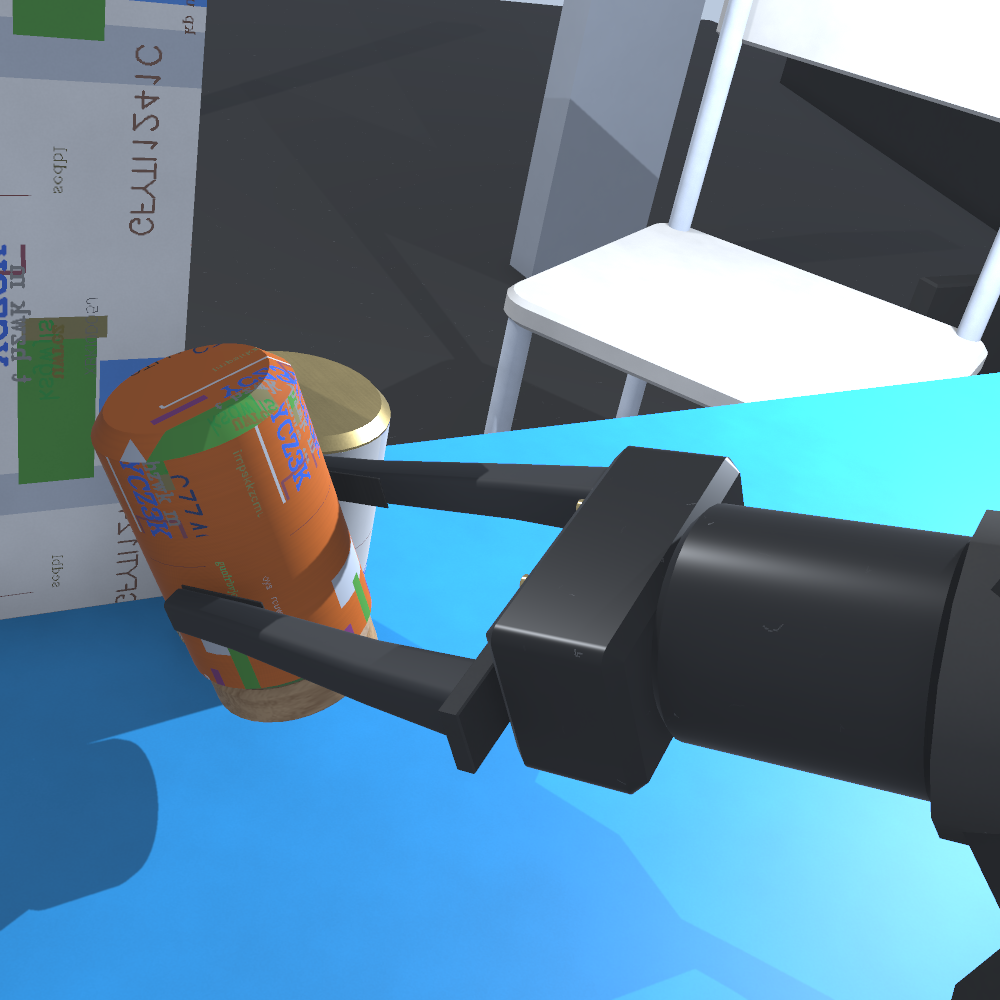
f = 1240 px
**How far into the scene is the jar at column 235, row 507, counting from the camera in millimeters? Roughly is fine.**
363 mm

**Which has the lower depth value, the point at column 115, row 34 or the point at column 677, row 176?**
The point at column 115, row 34

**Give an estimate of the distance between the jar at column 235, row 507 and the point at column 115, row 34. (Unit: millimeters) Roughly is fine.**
156 mm

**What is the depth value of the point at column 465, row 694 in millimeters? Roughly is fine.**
307 mm

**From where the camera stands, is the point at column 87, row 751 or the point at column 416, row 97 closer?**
The point at column 87, row 751

